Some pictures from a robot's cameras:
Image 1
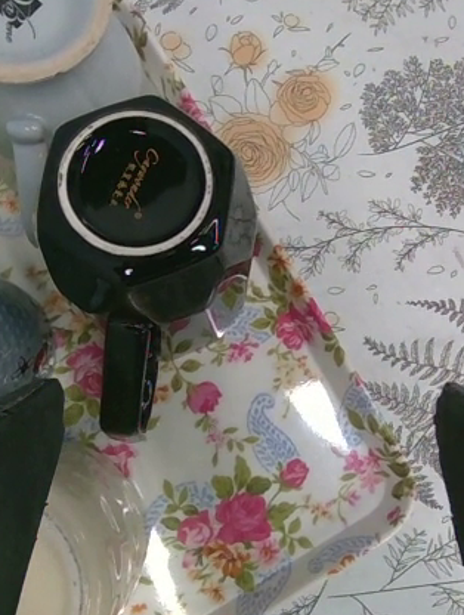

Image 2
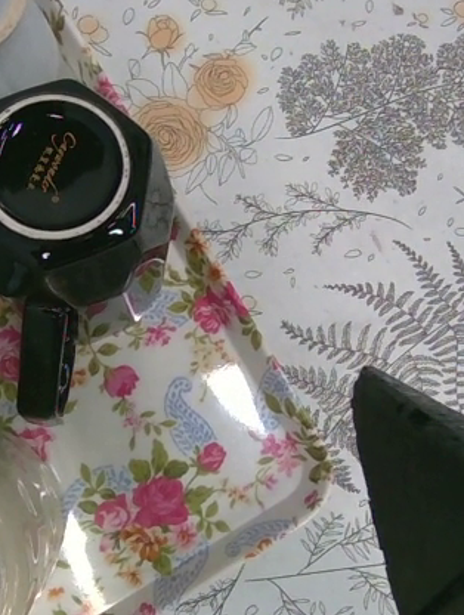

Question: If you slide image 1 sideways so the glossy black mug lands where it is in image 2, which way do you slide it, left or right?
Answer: Left.

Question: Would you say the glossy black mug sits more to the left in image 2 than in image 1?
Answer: Yes.

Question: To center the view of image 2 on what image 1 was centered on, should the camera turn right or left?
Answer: Left.

